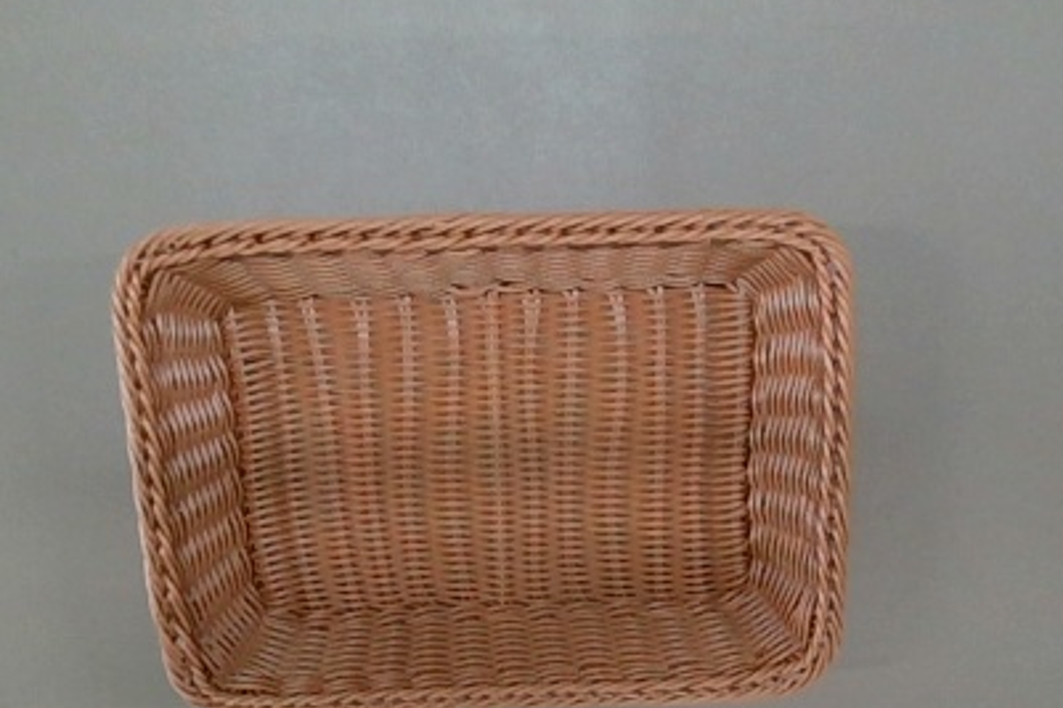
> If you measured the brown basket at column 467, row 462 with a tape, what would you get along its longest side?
around 339 mm
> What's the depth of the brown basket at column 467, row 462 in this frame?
around 549 mm
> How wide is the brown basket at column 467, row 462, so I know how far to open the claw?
around 240 mm
